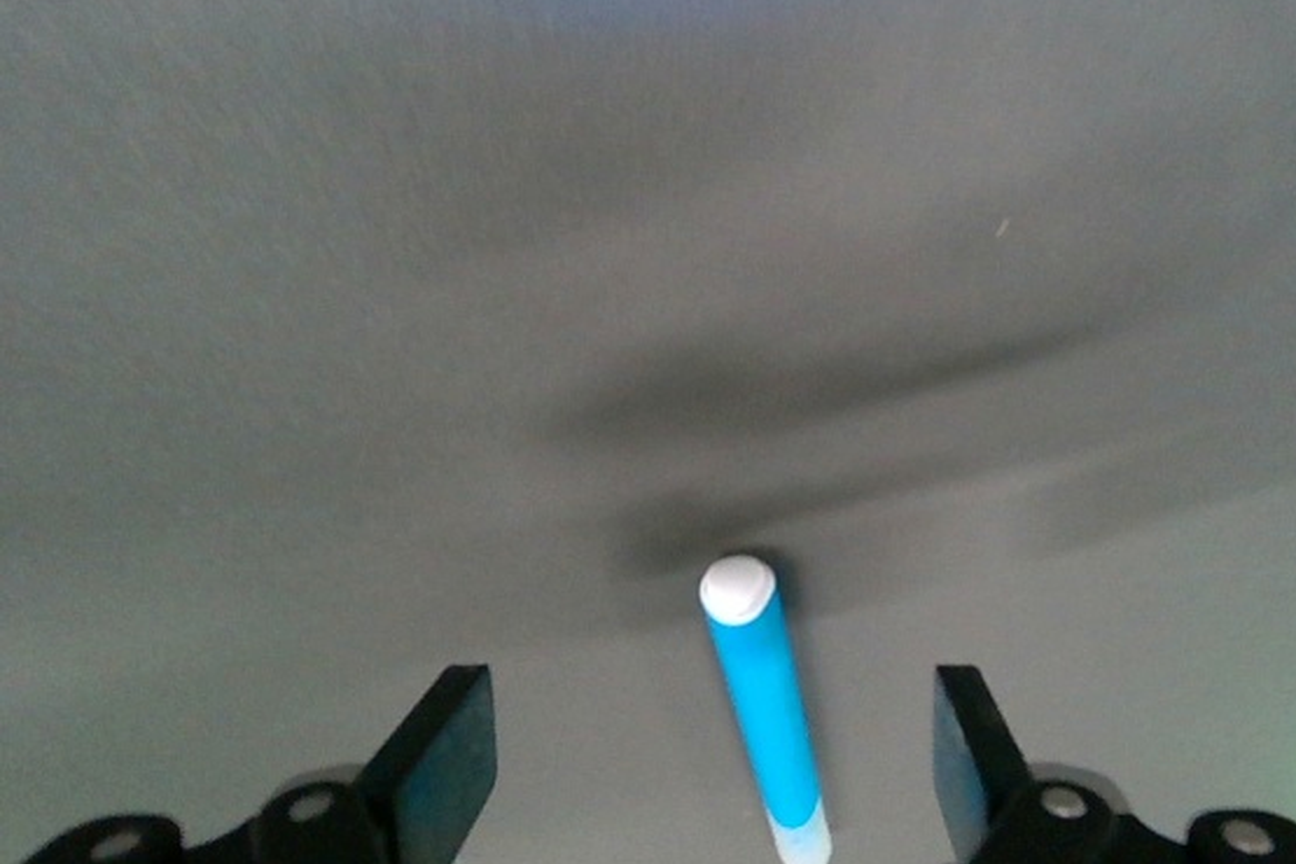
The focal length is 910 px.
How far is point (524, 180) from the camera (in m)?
0.126
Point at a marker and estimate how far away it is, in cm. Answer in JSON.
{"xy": [739, 587], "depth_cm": 16.9}
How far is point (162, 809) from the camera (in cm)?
22.3
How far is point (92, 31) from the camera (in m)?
0.110
